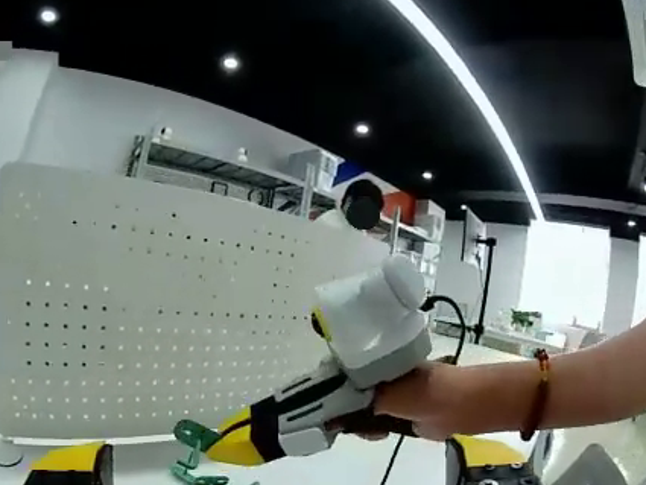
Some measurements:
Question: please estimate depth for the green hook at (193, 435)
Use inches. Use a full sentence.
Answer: Looking through the camera, the green hook at (193, 435) is about 7.6 inches away.

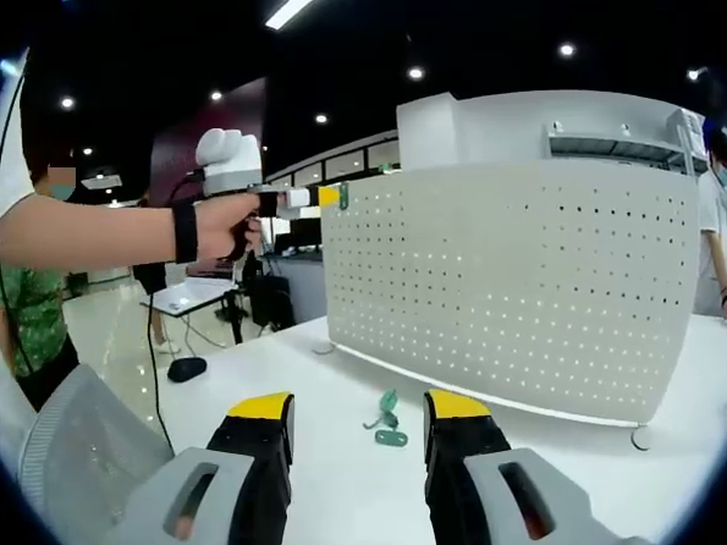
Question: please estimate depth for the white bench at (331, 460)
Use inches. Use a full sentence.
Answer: Looking through the camera, the white bench at (331, 460) is about 10.4 inches away.

